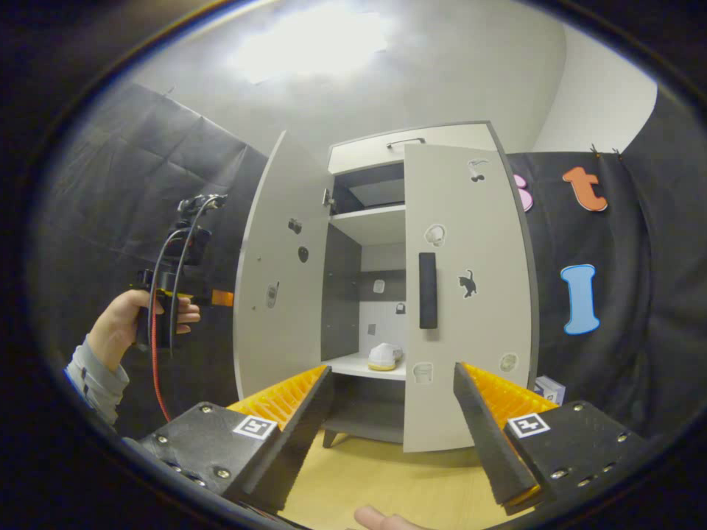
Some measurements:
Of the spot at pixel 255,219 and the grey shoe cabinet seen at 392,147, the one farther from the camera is the grey shoe cabinet seen at 392,147.
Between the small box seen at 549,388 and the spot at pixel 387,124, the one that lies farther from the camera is the spot at pixel 387,124.
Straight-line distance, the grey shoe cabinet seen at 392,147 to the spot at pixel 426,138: 0.11 meters.
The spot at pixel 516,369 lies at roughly 0.33 meters from the camera.
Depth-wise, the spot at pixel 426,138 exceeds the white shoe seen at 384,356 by 0.10 meters.
